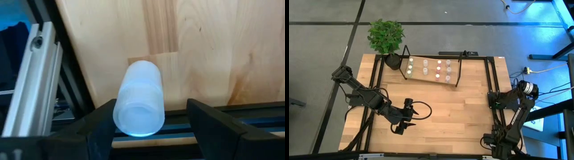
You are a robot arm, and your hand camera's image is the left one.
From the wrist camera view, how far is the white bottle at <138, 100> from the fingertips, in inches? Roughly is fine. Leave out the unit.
1

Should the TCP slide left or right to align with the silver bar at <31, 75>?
left

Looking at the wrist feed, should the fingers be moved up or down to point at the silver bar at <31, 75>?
up

